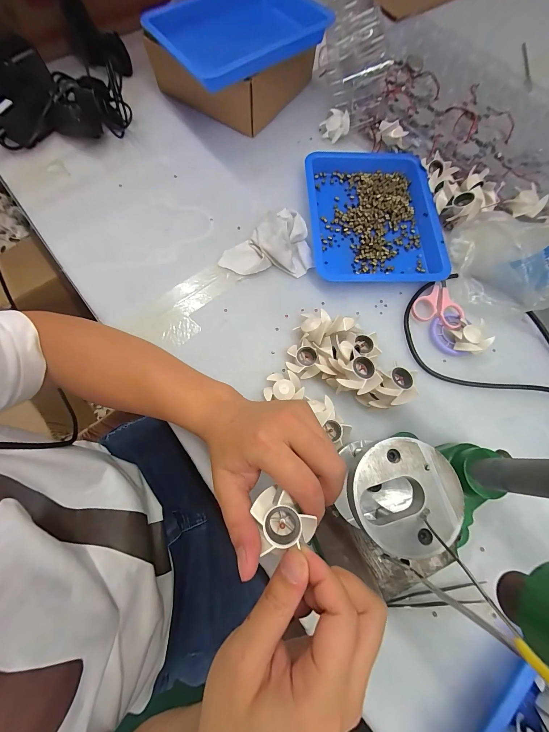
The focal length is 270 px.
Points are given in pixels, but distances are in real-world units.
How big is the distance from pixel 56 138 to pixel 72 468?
0.490 metres

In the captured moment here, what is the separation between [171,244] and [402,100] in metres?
0.414

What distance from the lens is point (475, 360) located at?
33.6 centimetres

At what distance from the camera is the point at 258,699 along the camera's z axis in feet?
0.456

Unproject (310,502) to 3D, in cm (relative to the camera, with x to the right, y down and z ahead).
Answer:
(2.3, 8.9, 17.8)

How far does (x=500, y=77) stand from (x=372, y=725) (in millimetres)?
893

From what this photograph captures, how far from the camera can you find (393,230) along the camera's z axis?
0.384m

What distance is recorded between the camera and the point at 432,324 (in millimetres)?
343

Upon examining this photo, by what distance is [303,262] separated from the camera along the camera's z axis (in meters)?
0.361

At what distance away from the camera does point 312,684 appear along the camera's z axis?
0.136m

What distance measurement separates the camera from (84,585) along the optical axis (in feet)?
0.800

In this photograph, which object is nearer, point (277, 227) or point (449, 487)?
point (449, 487)

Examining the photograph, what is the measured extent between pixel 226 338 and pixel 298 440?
18.8 centimetres

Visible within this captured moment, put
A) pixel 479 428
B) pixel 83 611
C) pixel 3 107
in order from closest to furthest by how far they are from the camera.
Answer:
1. pixel 83 611
2. pixel 479 428
3. pixel 3 107

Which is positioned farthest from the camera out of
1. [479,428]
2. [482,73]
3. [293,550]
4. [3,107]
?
[482,73]

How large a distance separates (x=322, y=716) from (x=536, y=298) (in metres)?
0.425

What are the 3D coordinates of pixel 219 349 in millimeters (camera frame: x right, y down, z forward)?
(-67, -20, 331)

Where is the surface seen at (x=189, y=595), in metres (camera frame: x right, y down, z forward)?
(-0.122, 0.331, 0.393)

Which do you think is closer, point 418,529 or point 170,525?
point 418,529

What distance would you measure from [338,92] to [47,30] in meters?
0.476

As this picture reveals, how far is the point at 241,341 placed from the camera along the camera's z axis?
337mm

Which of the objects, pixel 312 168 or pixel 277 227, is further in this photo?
pixel 312 168

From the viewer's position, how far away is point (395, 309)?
1.168 ft
